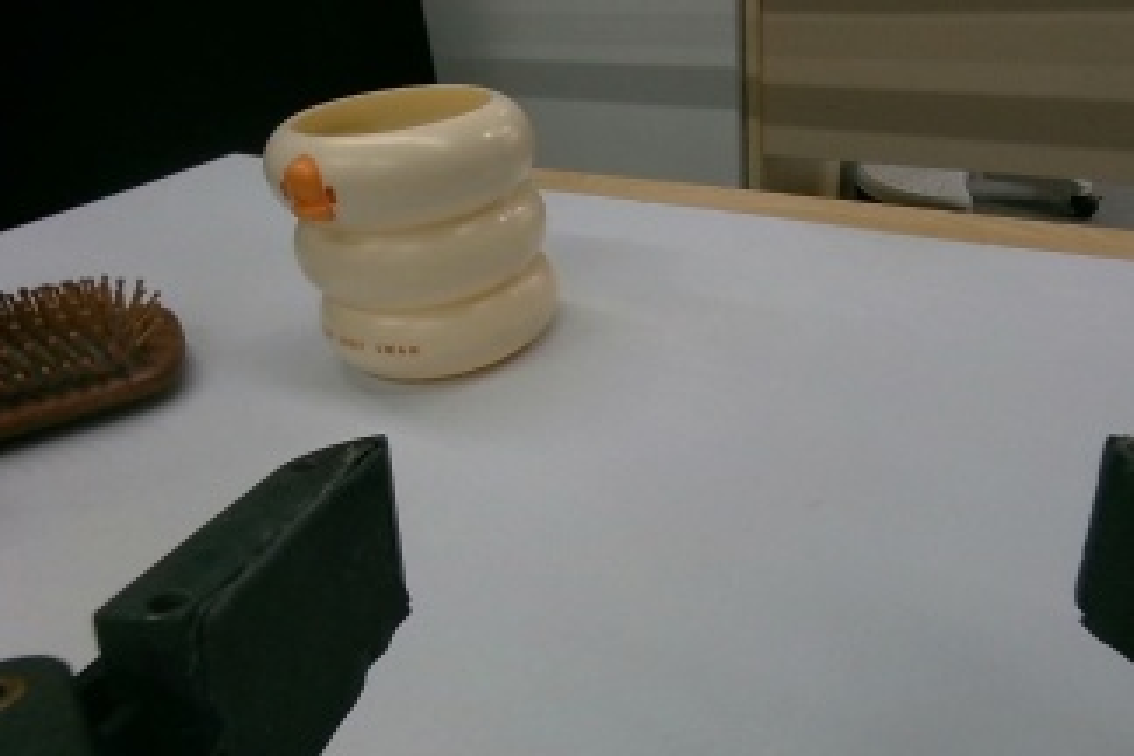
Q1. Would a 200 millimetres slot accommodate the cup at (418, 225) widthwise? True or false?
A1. true

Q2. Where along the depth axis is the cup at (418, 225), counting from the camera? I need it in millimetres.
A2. It's 278 millimetres away.

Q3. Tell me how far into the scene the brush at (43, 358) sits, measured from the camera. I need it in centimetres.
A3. Somewhere near 30 centimetres.

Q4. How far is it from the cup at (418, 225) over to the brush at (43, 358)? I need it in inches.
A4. Best guess: 7 inches.

